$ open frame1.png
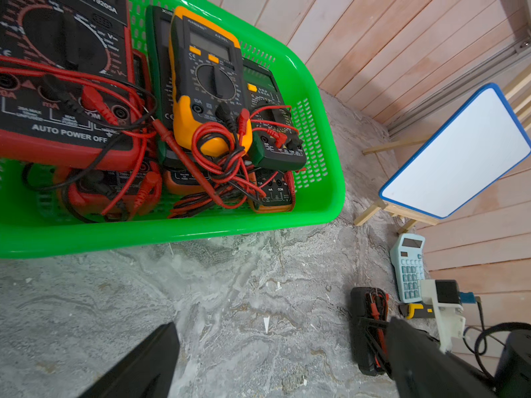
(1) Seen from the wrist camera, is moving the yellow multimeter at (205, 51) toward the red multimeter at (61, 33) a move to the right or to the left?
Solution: left
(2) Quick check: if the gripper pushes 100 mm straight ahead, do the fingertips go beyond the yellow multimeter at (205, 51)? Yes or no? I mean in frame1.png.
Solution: no
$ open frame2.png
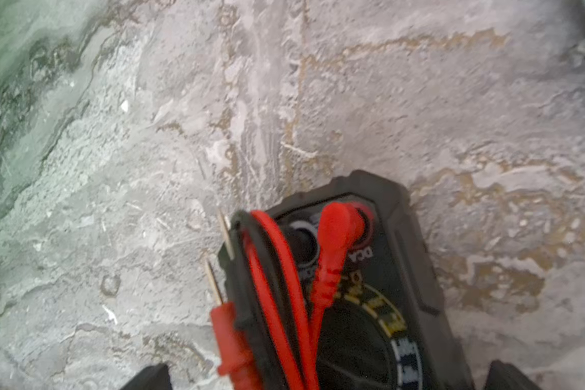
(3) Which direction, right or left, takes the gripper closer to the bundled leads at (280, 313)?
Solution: left
